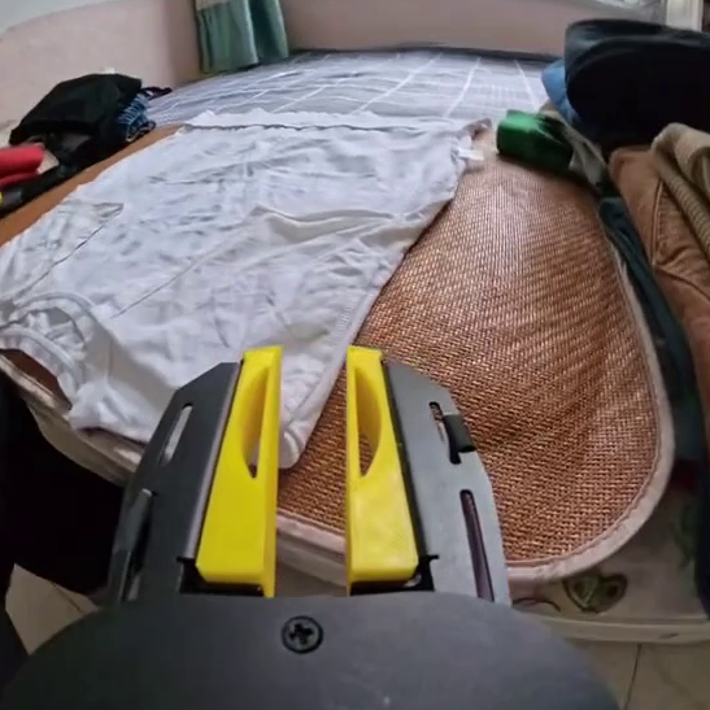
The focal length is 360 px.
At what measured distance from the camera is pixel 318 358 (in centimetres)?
23.3

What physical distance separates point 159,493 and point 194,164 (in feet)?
2.01

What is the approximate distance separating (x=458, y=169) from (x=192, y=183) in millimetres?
370

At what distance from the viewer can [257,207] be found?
1.263 feet

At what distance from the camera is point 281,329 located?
250mm

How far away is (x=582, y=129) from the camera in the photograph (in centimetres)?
34.7

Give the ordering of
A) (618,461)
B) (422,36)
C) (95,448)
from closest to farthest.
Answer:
(618,461)
(95,448)
(422,36)

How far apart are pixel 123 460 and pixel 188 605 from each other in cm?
22.3

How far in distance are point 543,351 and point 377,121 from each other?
0.59 metres

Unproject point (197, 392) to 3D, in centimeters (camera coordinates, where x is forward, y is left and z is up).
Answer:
(9.3, 4.3, -1.0)

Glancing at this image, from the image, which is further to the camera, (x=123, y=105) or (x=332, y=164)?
(x=123, y=105)

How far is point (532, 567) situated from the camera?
0.498ft

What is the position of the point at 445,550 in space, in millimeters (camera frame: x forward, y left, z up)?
(63, -18, -37)

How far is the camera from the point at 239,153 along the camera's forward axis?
530 mm

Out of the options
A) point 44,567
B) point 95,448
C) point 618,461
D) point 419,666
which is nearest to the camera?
point 419,666

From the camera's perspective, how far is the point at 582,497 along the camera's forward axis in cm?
17.4

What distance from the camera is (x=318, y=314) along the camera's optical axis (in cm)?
25.3

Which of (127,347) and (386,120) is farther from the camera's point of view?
(386,120)

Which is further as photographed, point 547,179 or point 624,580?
point 547,179

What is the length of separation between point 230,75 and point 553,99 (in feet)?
5.79

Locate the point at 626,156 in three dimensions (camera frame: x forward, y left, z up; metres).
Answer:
(0.247, -0.245, 0.175)

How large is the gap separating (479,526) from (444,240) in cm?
31.1

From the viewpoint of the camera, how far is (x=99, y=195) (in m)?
0.47
